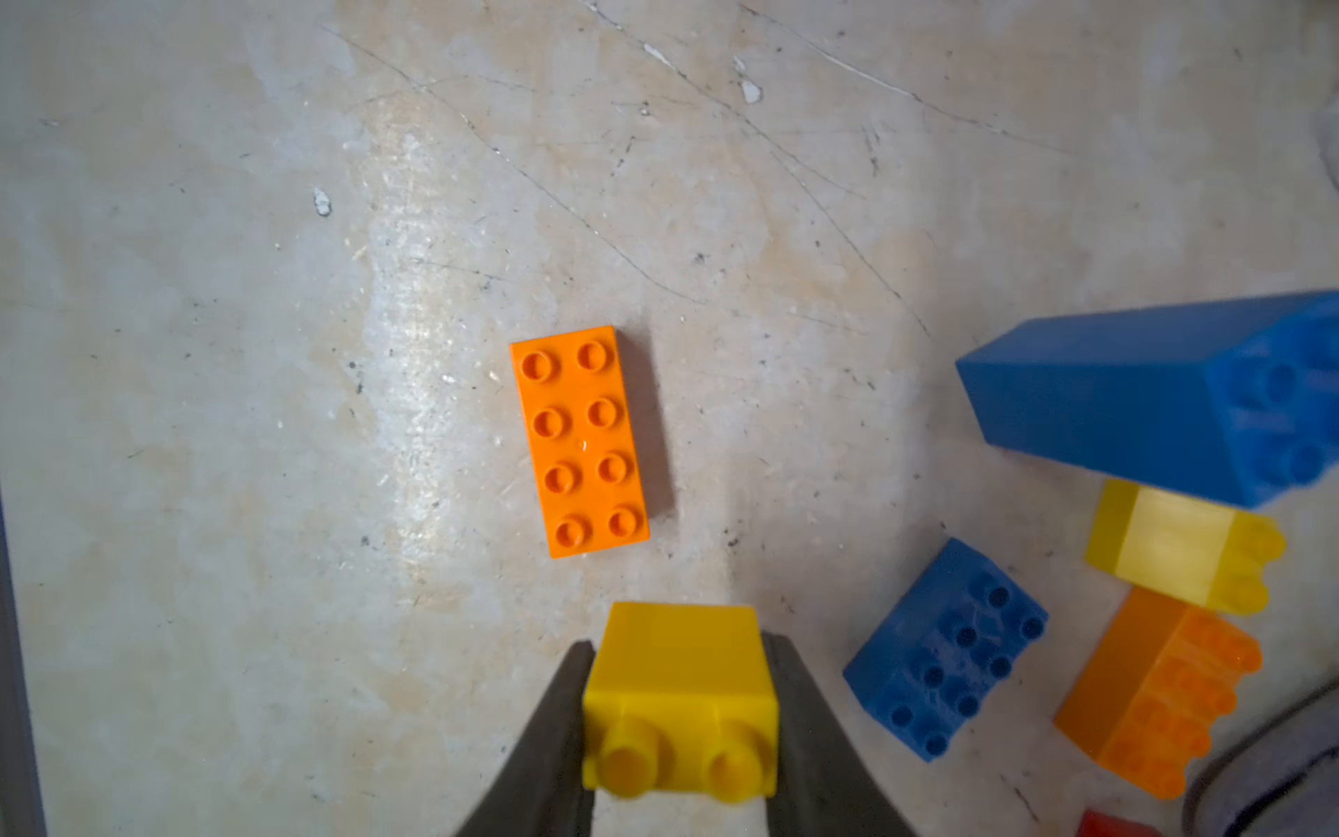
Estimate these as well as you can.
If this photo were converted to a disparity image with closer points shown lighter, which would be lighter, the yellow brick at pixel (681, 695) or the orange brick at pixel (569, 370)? The yellow brick.
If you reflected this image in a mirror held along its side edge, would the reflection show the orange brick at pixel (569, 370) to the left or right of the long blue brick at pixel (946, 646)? Right.
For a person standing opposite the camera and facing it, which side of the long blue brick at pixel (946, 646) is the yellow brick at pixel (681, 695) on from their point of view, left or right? Right.
